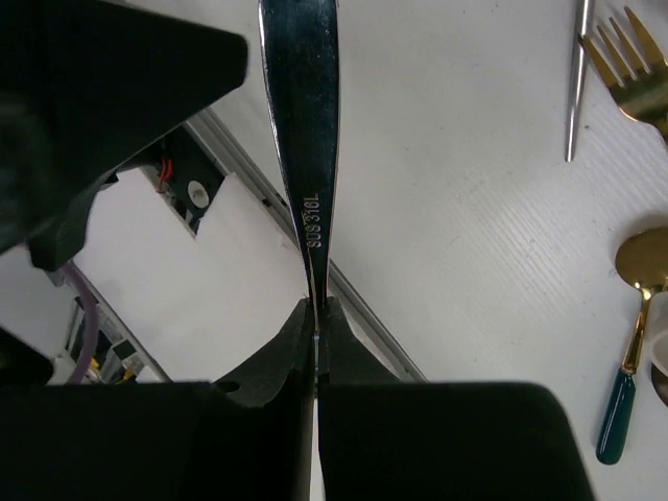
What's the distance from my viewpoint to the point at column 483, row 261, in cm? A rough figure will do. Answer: 29 centimetres
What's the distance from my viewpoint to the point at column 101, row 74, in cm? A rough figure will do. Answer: 12 centimetres
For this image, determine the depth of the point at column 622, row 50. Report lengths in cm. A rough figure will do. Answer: 20 centimetres
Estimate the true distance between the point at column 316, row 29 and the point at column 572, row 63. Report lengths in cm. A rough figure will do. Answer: 19 centimetres
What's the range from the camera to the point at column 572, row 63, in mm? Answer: 211 millimetres
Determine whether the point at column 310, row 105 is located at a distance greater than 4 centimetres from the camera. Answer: yes
